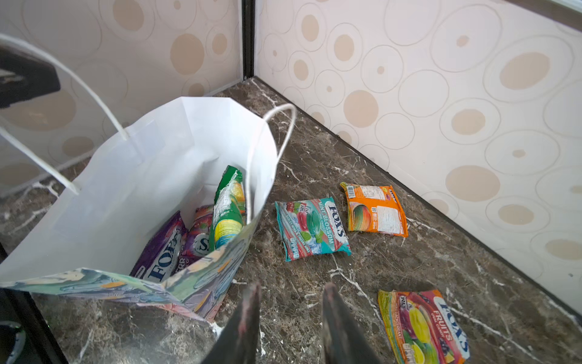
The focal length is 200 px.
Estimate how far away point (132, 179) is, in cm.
23.8
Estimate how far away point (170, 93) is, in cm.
60.8
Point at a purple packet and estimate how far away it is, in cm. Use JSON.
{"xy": [164, 252], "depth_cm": 32.9}
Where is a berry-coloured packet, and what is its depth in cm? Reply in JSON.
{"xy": [199, 235], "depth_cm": 35.0}
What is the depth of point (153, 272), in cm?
31.6
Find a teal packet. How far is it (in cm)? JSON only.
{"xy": [311, 226], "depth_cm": 44.6}
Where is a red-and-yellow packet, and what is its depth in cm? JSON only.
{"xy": [422, 328], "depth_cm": 36.4}
